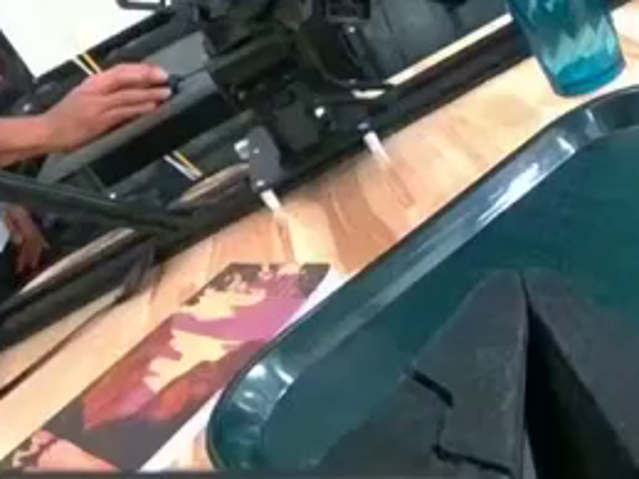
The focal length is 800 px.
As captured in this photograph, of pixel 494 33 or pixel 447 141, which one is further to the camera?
pixel 494 33

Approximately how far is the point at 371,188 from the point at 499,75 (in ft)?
0.61

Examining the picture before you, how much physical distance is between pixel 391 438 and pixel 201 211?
71.1 centimetres

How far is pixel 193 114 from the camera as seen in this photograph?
42.56 inches

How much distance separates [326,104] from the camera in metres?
0.77

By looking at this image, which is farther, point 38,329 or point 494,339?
point 38,329

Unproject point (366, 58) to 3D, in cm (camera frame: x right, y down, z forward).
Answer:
(6.0, -22.4, 97.5)

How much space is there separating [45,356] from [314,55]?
0.34m

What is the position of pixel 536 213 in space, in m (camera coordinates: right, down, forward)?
(0.134, -0.016, 0.478)

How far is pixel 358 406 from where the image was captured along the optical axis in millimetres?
414

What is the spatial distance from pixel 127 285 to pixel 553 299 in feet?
2.23

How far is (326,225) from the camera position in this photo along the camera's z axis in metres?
0.64

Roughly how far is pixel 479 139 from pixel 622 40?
15.9 cm

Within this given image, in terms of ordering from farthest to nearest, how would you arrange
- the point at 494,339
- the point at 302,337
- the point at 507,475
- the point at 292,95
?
the point at 292,95
the point at 302,337
the point at 494,339
the point at 507,475

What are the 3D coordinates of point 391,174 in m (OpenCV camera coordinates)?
(0.061, -0.055, 0.662)

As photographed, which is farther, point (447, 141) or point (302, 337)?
point (447, 141)

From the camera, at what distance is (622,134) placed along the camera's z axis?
50.3cm

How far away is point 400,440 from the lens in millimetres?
62

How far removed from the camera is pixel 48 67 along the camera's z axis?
3.16 meters

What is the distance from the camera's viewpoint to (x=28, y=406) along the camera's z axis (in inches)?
25.17

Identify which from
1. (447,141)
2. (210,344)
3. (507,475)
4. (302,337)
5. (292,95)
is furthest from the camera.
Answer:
(292,95)

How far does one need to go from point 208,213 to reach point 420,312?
34.9 centimetres

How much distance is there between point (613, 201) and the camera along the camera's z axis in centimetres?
44.4
